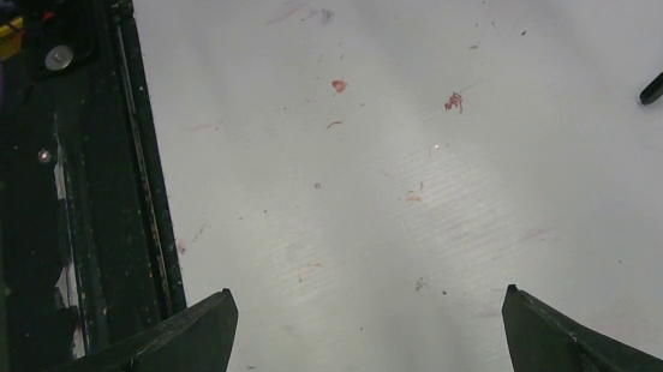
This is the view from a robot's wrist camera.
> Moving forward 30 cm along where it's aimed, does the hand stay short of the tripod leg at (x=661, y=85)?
no
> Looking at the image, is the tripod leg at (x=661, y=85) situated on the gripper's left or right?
right
